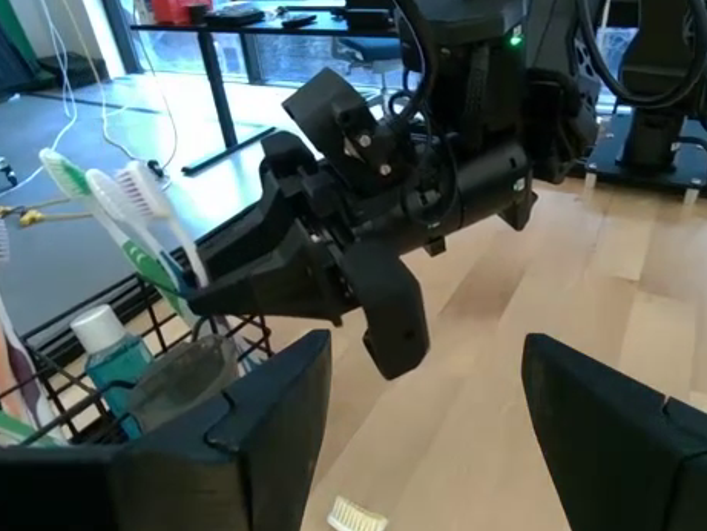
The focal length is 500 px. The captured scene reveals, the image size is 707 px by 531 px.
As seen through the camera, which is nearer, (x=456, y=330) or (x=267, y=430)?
(x=267, y=430)

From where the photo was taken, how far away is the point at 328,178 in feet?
0.91

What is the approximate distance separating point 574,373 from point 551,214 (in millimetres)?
497

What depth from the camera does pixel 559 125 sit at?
293 mm

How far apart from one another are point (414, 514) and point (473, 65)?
0.24 metres

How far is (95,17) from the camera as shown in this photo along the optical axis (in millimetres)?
4499

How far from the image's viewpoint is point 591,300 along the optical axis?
0.41m

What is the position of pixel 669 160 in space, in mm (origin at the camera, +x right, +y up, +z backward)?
(366, 122, -552)

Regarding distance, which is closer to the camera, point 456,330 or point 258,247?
point 258,247

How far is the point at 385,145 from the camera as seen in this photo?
24.2cm

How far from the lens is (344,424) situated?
0.34 m

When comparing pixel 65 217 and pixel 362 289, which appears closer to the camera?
pixel 362 289

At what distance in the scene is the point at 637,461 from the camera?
0.211 ft

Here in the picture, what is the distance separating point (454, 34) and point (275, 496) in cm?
21.8

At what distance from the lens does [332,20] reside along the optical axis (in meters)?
2.13

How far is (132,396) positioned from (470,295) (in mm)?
284

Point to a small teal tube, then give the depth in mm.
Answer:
[111,361], 288 mm

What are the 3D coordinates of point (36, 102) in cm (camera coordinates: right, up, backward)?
(-277.2, 142.9, -446.0)
